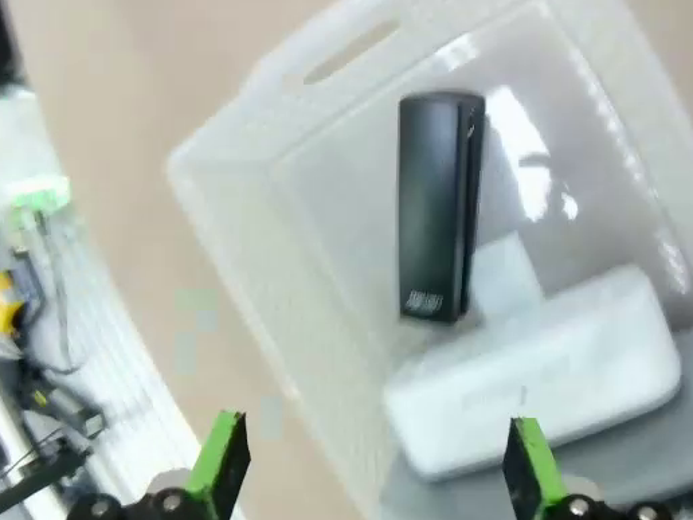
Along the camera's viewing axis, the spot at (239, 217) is 0.255m out.
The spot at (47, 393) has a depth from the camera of 0.680m.
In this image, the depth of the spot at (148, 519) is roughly 0.093m.
